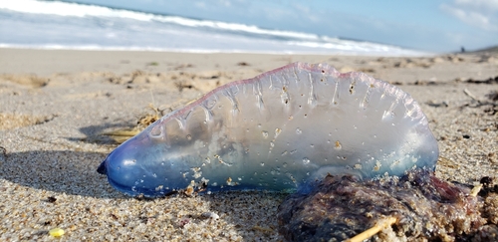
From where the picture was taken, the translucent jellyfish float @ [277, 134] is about 30 centimetres away.
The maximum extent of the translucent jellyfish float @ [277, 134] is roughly 15 centimetres.
